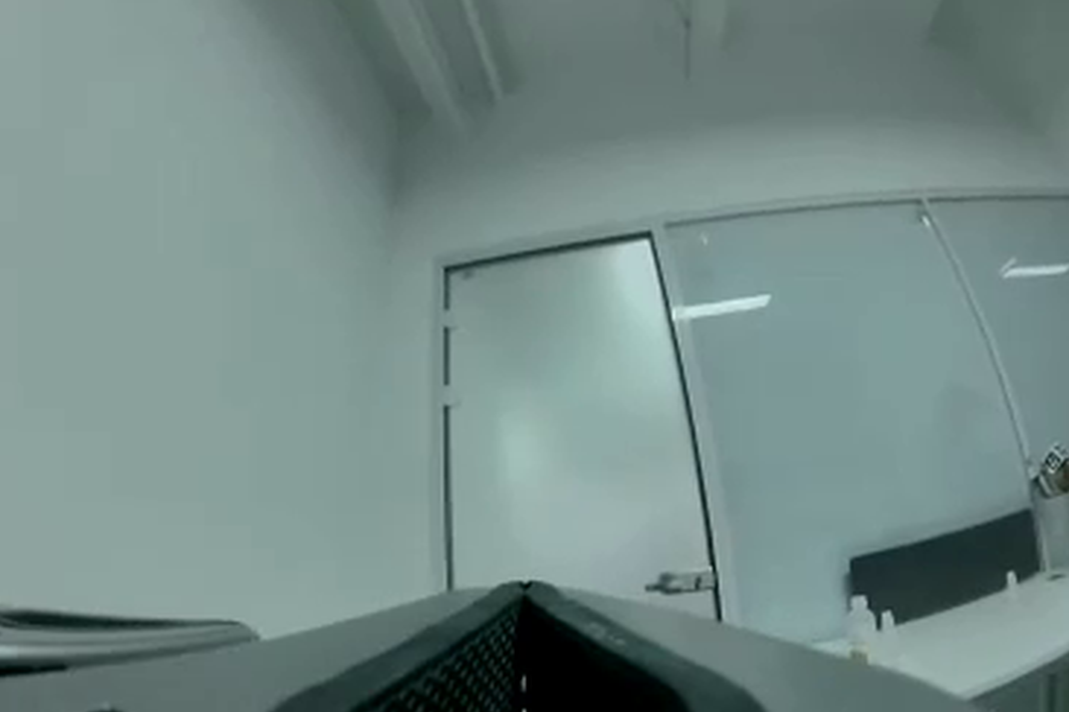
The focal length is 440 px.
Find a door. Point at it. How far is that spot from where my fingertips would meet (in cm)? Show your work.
Where the fingertips would meet: pixel (504, 572), depth ≈ 10.7 cm
Door: pixel (559, 447), depth ≈ 148.2 cm
Ahead = object depth - fingertip depth = 148.2 - 10.7 = 137.5 cm
Right of the fingertips ≈ 10.1 cm
Down from the fingertips ≈ 22.7 cm
Straight-line distance = sqrt(ahead^2 + right^2 + down^2) = sqrt(137.5^2 + 10.1^2 + 22.7^2) = 139.7 cm
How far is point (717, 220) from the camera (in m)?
1.635
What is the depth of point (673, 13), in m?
1.882
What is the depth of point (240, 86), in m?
1.049
